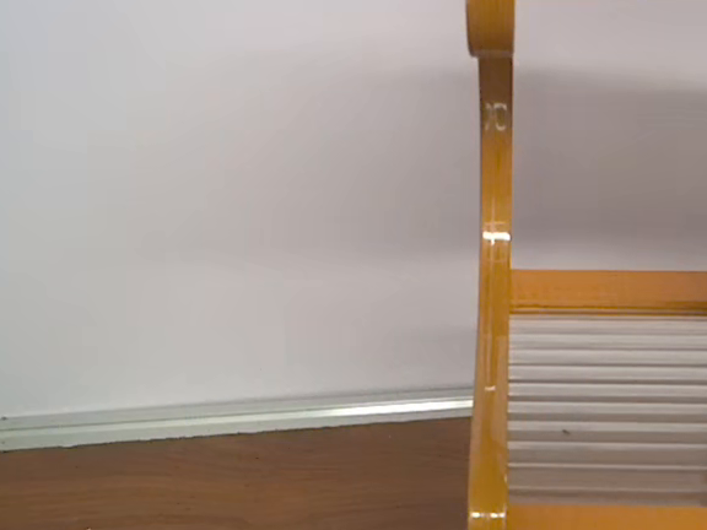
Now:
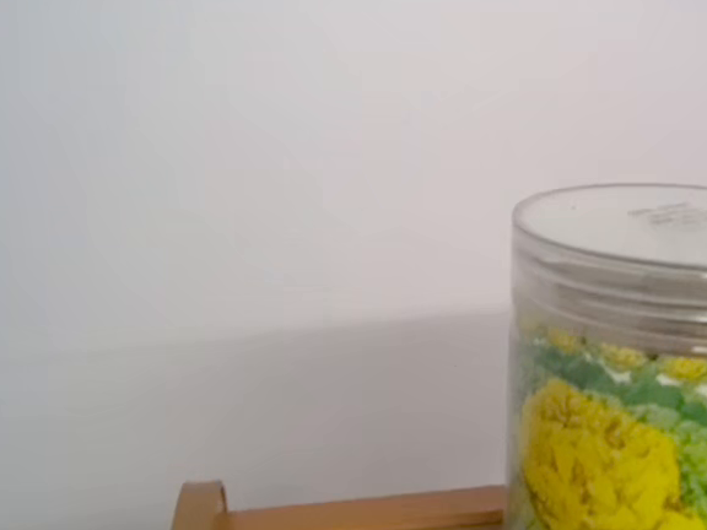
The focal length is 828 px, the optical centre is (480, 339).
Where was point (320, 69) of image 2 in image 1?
out of view
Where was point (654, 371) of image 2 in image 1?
out of view
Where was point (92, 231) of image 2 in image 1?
out of view
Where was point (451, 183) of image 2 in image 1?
out of view
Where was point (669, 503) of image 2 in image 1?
out of view
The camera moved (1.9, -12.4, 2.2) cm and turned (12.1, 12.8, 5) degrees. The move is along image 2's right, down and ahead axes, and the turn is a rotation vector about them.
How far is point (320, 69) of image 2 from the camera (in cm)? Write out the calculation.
Same point in image 1: out of view, so can't triangulate
Estimated depth: about 35.2 cm
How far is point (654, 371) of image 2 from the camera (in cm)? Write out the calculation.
Same point in image 1: out of view, so can't triangulate
Estimated depth: about 16.2 cm
